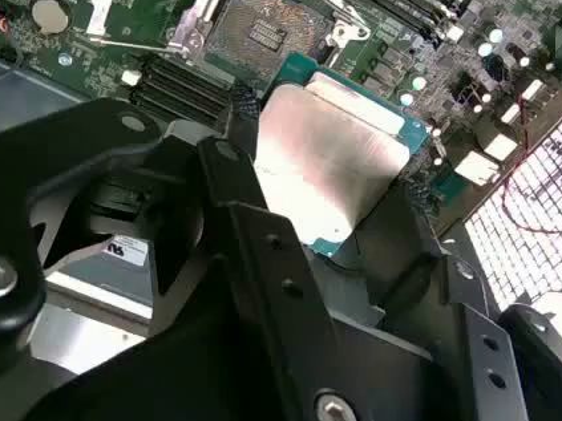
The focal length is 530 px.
From the point at x=265, y=373, how far is the point at x=332, y=157 (inches)? 3.6
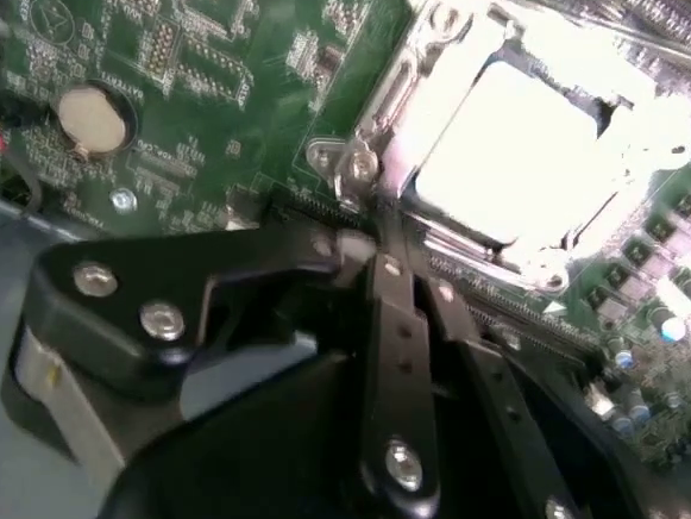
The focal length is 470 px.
From the silver cpu cover @ x=391, y=101, how far is the small silver screw post @ x=357, y=168 (inches)? 0.9
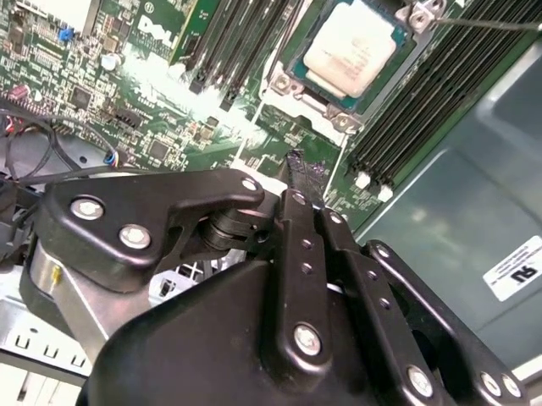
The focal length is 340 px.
From the point at x=242, y=321, how far is the cpu @ x=351, y=46 (inches)? 6.9
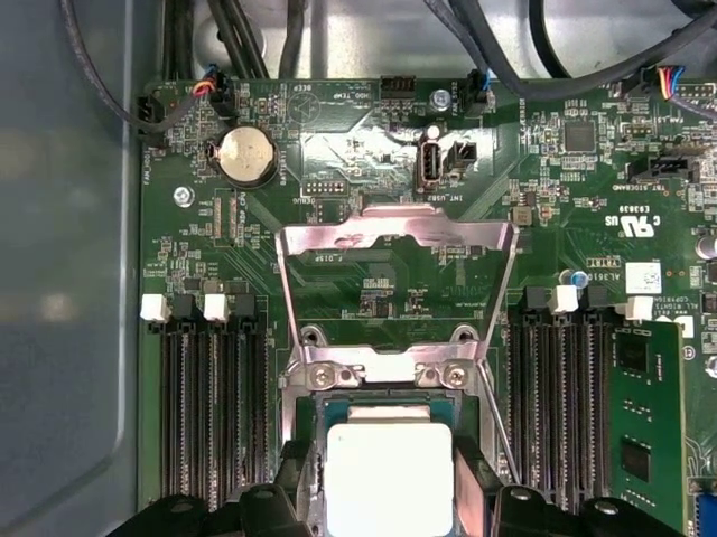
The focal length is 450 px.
From the green card @ x=650, y=425, how far is the cpu cover @ x=392, y=229 (inches)? 4.0
